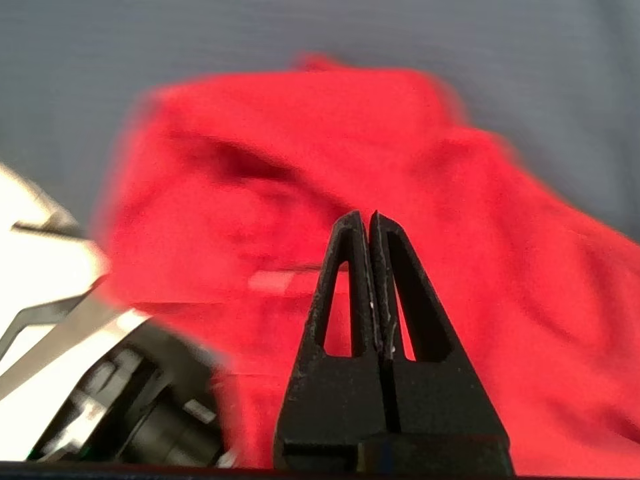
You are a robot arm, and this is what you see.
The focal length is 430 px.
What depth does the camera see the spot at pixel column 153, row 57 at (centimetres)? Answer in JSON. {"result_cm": 23.9}
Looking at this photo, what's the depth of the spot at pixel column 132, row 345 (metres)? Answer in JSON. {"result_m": 0.617}
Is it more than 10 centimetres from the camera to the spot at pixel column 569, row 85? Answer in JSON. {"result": true}
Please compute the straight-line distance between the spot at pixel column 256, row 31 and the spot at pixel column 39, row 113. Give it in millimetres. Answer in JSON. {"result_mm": 138}
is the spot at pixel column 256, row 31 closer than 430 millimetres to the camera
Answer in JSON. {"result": true}
